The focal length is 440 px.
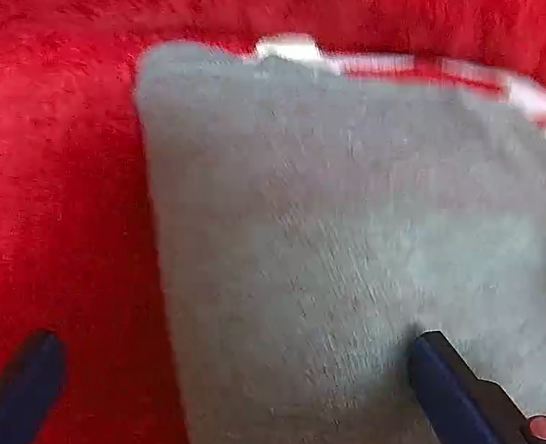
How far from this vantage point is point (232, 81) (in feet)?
0.614

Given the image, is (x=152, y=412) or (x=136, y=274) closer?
(x=152, y=412)

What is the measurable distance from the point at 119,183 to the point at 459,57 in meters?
0.232

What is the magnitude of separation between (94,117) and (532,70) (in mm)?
303

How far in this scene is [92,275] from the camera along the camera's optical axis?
163 mm

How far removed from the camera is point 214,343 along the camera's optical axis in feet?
0.405

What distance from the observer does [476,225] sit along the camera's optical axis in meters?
0.152

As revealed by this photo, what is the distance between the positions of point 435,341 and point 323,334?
33mm

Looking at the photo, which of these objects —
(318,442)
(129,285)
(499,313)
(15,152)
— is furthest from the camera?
(15,152)

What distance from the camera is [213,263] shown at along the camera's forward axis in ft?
0.451

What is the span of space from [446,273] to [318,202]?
50 mm

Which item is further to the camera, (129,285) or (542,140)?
(542,140)

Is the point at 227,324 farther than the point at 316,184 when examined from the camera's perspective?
No

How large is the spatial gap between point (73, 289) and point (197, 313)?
62 millimetres

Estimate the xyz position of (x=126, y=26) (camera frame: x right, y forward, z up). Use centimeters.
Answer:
(-7.7, 21.0, 10.5)

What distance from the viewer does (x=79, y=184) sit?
0.610 ft

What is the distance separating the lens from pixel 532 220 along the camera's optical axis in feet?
0.518

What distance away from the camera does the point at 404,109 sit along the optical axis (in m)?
0.191

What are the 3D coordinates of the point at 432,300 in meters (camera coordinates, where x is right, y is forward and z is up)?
(0.051, 0.134, -0.025)

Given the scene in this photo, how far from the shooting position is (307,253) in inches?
5.49

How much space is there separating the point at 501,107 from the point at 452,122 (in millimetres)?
44

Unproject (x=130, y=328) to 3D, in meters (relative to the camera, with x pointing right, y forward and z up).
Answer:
(-0.052, 0.154, -0.040)

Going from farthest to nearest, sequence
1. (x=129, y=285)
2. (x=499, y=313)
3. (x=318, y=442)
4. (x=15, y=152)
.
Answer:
(x=15, y=152) → (x=129, y=285) → (x=499, y=313) → (x=318, y=442)
